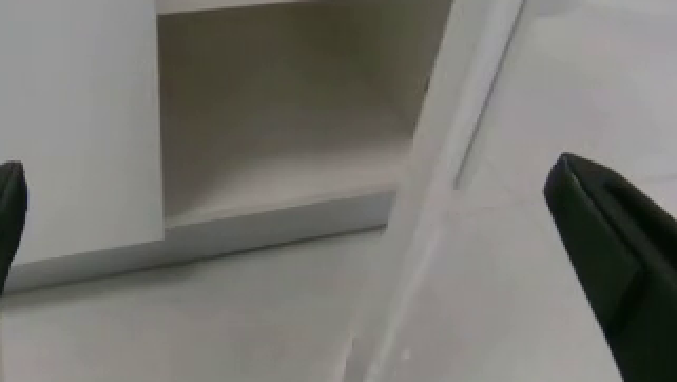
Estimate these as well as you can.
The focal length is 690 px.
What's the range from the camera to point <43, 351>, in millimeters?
It's about 731 mm away.
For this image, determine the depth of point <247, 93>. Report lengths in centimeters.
The depth is 88.0 cm.
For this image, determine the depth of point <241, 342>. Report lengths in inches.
Estimated at 30.9 in.
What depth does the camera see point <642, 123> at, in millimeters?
About 1258 mm from the camera.
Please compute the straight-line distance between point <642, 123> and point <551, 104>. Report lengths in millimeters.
Looks like 153 mm.
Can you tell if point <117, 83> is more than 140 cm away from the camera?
nope
